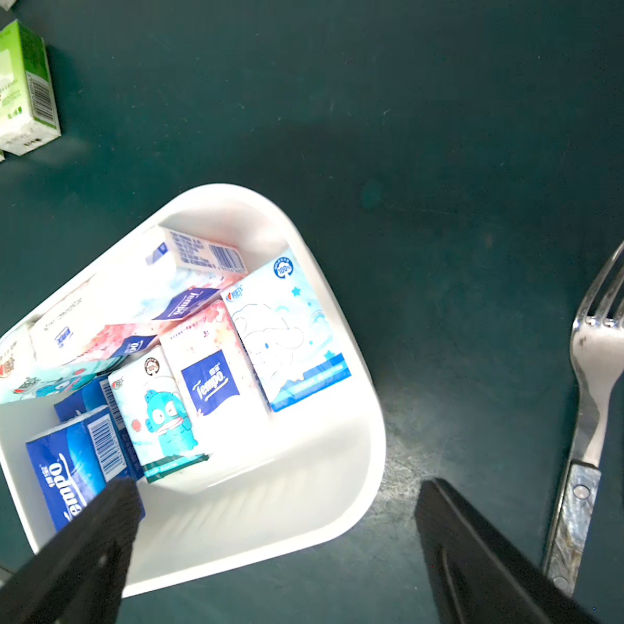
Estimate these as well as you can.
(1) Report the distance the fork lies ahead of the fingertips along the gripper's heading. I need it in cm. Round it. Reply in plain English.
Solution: 9 cm ahead.
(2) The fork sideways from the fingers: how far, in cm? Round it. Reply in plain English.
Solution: Just about 16 cm to the right.
